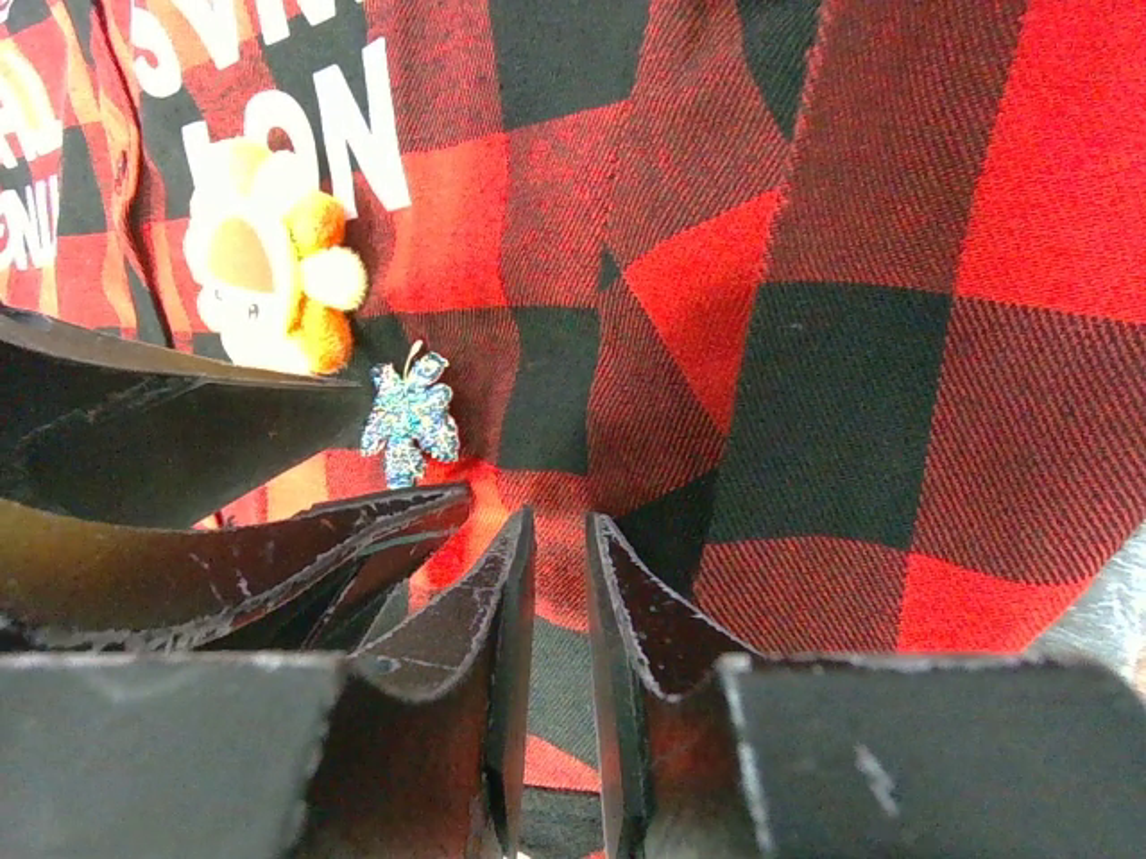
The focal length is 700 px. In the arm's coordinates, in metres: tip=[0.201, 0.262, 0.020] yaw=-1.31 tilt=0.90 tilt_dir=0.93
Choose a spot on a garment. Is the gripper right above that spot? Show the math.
Garment: at (774, 278)
Spot straight below the gripper: (565, 527)
Gap right in the image ≈ 0.048 m
Gap up in the image ≈ 0.051 m
Image right, in the arm's axes = (cos(yaw), sin(yaw)) = (cos(-1.31), sin(-1.31)) = (0.258, -0.966)
Image up, in the arm's axes = (-sin(yaw), cos(yaw)) = (0.966, 0.258)
Move = gap right × image right + gap up × image up = 0.048 × (0.258, -0.966) + 0.051 × (0.966, 0.258) = (0.062, -0.033) m
New position = tip + move = (0.201, 0.262) + (0.062, -0.033) = (0.263, 0.229) m
Distance to move = √(0.062² + (-0.033)²) = 0.070 m
Lined up (within 0.02 m)? 0.070 ≥ 0.02, so no
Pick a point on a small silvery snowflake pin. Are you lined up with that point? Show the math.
Small silvery snowflake pin: at (412, 425)
Spot straight below the gripper: (565, 527)
Gap right in the image ≈ -0.043 m
Gap up in the image ≈ 0.018 m
Image right, in the arm's axes = (cos(yaw), sin(yaw)) = (cos(-1.31), sin(-1.31)) = (0.258, -0.966)
Image up, in the arm's axes = (-sin(yaw), cos(yaw)) = (0.966, 0.258)
Move = gap right × image right + gap up × image up = -0.043 × (0.258, -0.966) + 0.018 × (0.966, 0.258) = (0.006, 0.046) m
New position = tip + move = (0.201, 0.262) + (0.006, 0.046) = (0.207, 0.308) m
Distance to move = √(0.006² + 0.046²) = 0.046 m
Lined up (within 0.02 m)? 0.046 ≥ 0.02, so no
